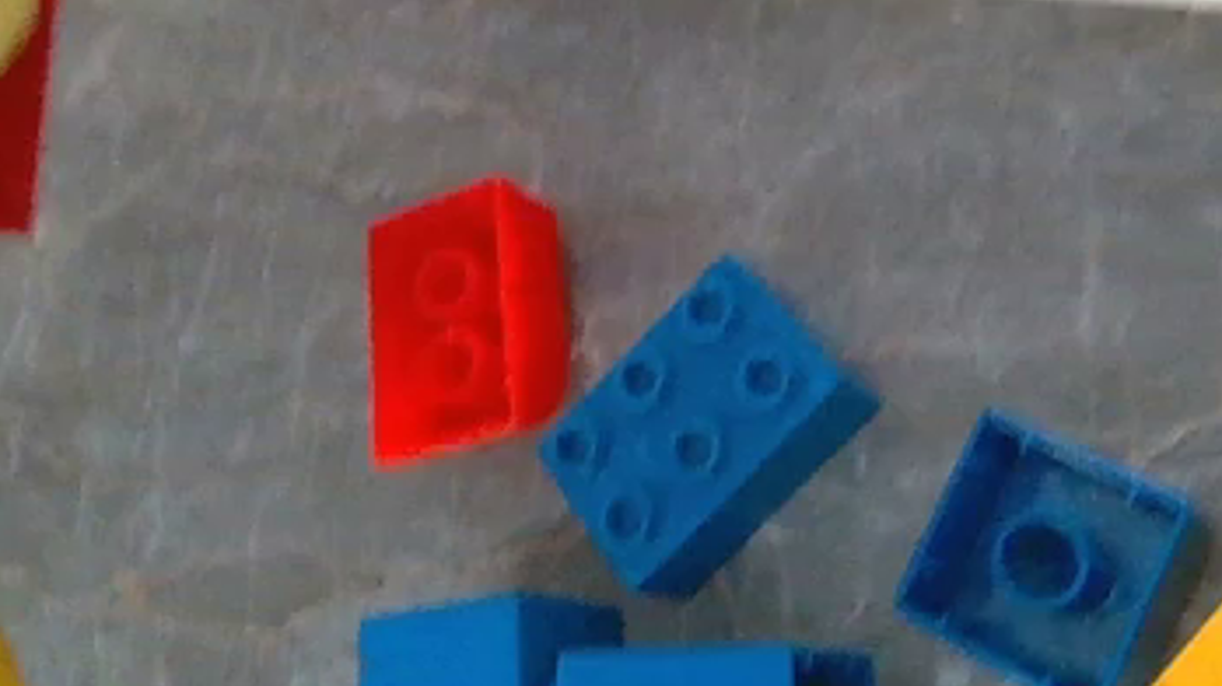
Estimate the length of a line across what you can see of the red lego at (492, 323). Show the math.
True span ≈ 3.8 cm
Endpoints: (369, 323), (572, 323)
Apparent span = 572 - 369 = 203 px
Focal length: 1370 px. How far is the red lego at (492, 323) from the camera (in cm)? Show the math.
Depth = focal length * true span / apparent span = 1370 * 3.8 / 203 = 25.6 cm
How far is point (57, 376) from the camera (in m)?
0.327
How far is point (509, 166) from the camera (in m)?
0.283
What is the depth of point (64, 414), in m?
0.322
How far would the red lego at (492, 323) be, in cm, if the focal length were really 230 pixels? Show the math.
Depth = focal length * true span / apparent span = 230 * 3.8 / 203 = 4.3 cm
